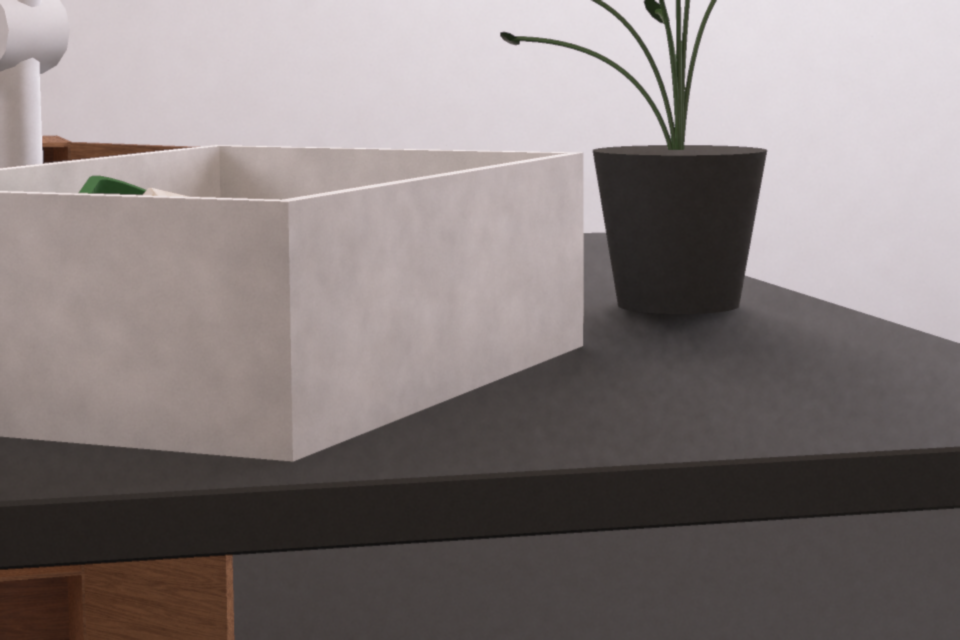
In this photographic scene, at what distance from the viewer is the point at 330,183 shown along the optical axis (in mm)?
1379

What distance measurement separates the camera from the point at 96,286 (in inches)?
40.00

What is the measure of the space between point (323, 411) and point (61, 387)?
5.11 inches

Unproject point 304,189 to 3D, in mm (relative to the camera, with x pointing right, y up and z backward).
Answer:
(-114, 85, -1387)

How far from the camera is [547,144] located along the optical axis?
4567 millimetres

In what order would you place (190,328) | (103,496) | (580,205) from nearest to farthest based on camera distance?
(103,496)
(190,328)
(580,205)

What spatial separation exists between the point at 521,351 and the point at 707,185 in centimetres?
26.9

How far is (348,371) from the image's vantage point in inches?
40.70

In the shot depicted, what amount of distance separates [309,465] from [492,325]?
0.243 metres

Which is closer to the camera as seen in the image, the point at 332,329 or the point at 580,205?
the point at 332,329

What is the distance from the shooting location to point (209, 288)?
992 mm

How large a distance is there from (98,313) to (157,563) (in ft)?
7.140

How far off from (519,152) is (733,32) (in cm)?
341.9

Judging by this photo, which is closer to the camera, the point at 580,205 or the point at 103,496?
the point at 103,496

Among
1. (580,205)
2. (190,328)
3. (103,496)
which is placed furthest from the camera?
(580,205)

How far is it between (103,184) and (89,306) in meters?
0.206

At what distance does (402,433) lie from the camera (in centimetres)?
105.1

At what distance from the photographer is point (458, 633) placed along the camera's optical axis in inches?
137.33

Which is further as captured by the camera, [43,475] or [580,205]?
[580,205]

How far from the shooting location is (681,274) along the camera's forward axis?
1.464 metres

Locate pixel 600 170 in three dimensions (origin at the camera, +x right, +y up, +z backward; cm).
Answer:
(8.4, 10.4, -148.4)

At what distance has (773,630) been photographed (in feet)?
11.467

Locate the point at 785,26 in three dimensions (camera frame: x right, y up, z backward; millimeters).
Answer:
(670, 644, -4696)
